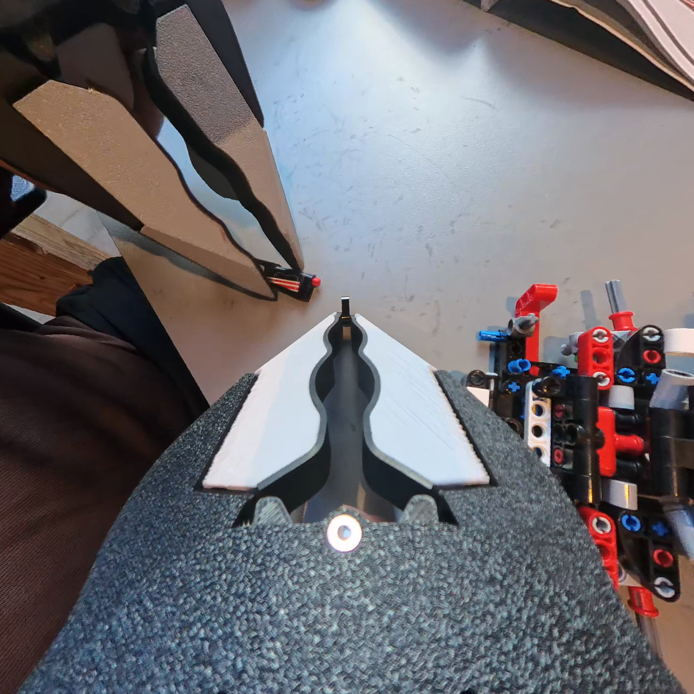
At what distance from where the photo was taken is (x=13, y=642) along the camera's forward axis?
121 mm

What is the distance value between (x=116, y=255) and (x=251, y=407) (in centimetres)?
132.4

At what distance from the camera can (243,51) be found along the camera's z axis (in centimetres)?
21.7

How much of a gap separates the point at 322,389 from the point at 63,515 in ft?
0.526

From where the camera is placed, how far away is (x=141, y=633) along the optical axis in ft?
0.133

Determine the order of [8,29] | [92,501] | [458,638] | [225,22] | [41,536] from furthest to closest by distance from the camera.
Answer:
[92,501]
[41,536]
[225,22]
[8,29]
[458,638]

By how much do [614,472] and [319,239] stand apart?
0.541ft

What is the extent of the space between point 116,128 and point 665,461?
0.199 meters

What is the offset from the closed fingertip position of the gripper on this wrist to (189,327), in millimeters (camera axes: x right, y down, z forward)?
(-92, 3, 19)

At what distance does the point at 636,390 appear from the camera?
0.104 meters

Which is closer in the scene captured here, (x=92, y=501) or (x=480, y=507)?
(x=480, y=507)

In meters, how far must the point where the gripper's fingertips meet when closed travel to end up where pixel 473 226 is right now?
0.085

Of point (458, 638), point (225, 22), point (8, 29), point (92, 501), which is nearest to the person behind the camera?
point (458, 638)

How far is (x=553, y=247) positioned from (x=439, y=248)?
0.179ft

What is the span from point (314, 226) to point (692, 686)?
0.808 feet

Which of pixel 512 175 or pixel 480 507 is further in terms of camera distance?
pixel 512 175

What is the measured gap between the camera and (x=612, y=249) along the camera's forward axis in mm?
140

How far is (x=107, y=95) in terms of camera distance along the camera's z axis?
9.4cm

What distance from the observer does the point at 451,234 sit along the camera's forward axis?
15.6 cm

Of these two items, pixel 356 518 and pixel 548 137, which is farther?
pixel 548 137

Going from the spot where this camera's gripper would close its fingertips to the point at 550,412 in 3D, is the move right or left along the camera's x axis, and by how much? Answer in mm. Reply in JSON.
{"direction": "right", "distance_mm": 79}

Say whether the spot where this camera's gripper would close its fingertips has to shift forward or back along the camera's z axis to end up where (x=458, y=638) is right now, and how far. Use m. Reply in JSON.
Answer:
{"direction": "back", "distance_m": 0.112}

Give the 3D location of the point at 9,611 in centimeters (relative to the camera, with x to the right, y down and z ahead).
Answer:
(-14.2, 11.2, 12.3)

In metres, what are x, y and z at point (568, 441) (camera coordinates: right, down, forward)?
(0.076, 0.032, 0.100)

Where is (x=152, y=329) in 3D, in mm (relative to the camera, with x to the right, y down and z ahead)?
(-188, -17, 281)

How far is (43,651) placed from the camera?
127 mm

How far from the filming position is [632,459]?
3.92 inches
